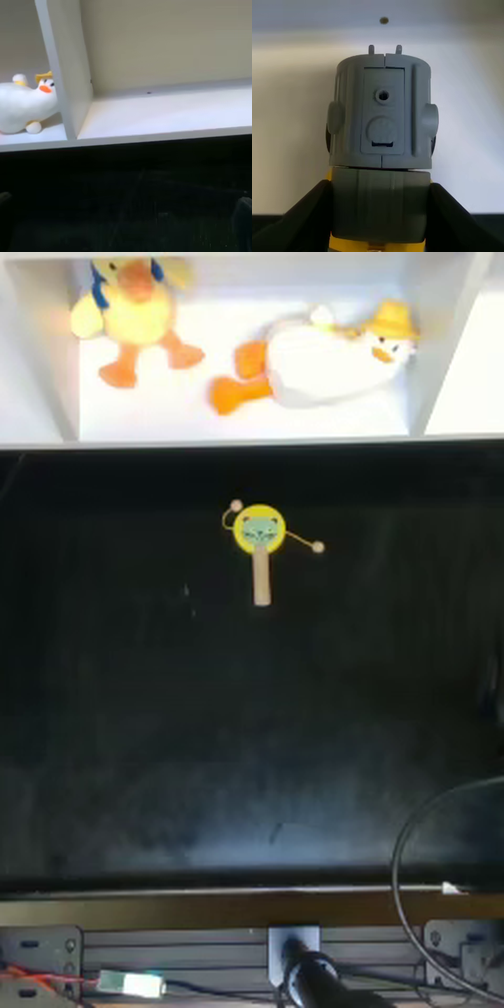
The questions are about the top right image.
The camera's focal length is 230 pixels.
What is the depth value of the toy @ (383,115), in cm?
The depth is 9.3 cm.
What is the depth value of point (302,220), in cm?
The depth is 6.3 cm.
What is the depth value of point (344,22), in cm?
The depth is 20.4 cm.
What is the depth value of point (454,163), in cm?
The depth is 16.5 cm.
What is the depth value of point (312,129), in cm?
The depth is 17.1 cm.
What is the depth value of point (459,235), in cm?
The depth is 6.1 cm.
